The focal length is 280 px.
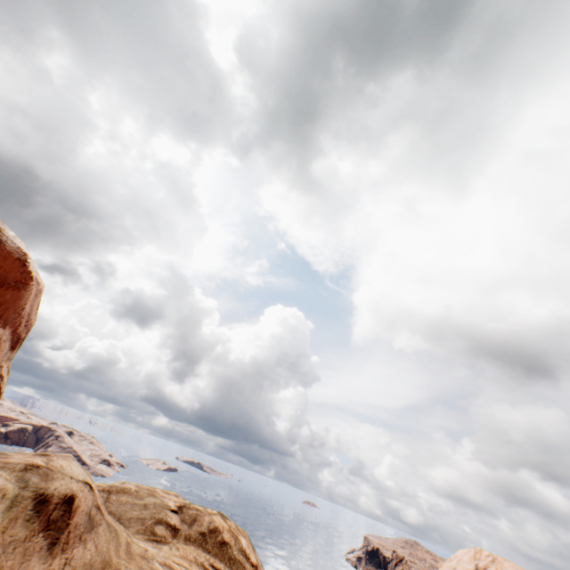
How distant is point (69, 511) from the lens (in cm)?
490

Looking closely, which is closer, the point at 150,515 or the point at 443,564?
the point at 150,515

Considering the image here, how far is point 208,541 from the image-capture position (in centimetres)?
742

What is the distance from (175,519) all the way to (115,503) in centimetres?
178

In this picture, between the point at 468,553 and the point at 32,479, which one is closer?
the point at 32,479

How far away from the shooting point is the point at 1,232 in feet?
16.3

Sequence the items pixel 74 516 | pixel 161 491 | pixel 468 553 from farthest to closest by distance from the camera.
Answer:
pixel 468 553 > pixel 161 491 > pixel 74 516

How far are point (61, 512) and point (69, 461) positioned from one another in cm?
186

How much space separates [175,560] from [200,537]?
1.68 metres

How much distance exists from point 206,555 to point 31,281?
7.41 m

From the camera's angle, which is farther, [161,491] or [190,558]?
[161,491]

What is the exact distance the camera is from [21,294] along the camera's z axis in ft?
17.0

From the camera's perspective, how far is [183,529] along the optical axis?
7.44 metres

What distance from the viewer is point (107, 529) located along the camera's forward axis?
5.36m

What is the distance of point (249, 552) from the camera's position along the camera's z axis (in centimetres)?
778

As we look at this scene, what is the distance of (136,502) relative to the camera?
26.7ft

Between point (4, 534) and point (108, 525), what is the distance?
72.8 inches

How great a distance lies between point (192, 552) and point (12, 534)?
13.7 feet

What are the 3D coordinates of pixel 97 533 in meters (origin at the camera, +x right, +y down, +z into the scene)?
(-3.37, 4.48, 5.12)

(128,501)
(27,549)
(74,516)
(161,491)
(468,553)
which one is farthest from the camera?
(468,553)

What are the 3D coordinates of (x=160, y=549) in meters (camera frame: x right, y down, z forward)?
(-2.73, 5.82, 6.26)

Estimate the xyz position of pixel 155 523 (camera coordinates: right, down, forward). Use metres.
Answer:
(-3.31, 6.08, 7.27)

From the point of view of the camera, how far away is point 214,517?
27.3ft
